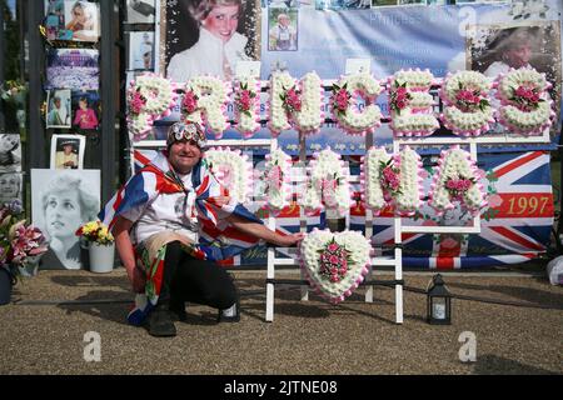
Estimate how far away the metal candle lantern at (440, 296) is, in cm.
402.0
